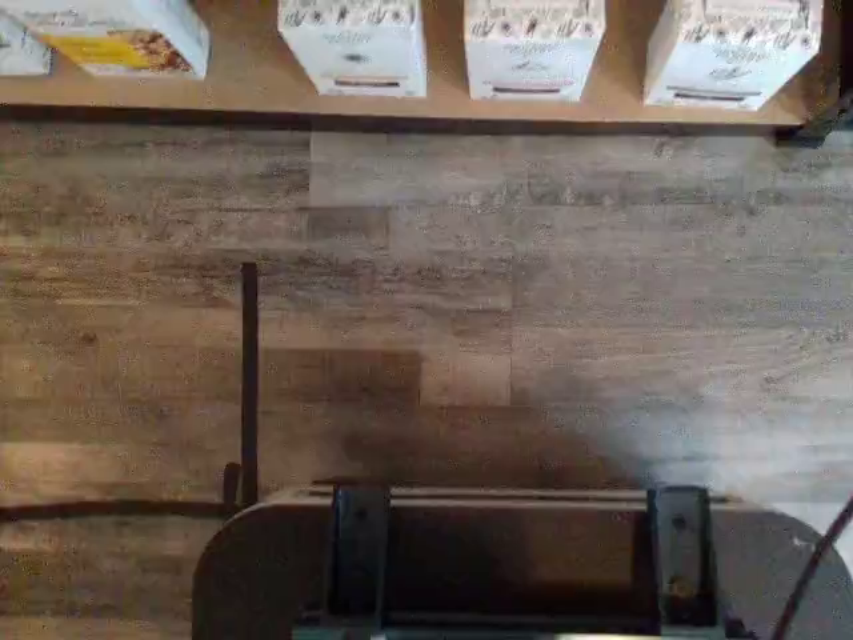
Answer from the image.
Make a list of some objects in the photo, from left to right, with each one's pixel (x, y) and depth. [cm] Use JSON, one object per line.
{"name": "white and yellow box", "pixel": [121, 38], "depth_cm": 79.7}
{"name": "white box", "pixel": [345, 47], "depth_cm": 76.3}
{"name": "white box", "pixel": [539, 50], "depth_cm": 73.4}
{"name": "white box", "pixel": [720, 54], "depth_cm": 71.9}

